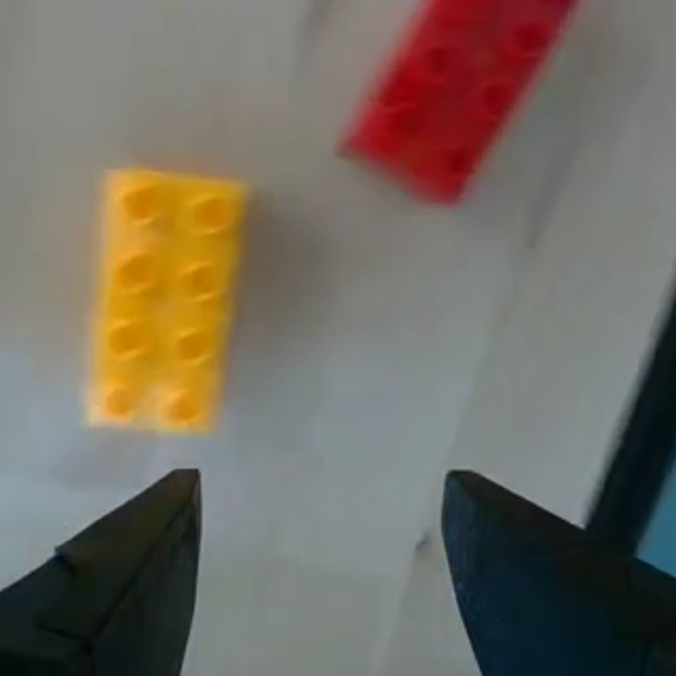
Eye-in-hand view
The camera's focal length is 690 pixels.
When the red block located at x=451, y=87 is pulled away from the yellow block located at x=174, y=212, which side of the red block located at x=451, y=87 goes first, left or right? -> right
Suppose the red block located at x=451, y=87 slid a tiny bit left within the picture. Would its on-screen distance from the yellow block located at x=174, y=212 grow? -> no
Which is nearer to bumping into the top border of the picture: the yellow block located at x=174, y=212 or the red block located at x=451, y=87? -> the red block
